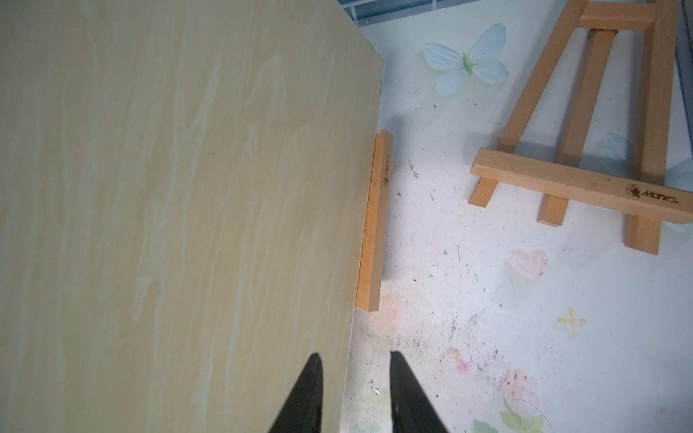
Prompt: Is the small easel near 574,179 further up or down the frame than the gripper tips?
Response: In the frame, the small easel near 574,179 appears further up.

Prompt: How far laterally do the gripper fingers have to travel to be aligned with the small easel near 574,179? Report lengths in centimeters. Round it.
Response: About 22 centimeters to the right.

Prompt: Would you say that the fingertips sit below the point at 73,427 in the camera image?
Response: No.

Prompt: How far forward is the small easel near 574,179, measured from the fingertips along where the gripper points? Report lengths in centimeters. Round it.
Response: About 17 centimeters.

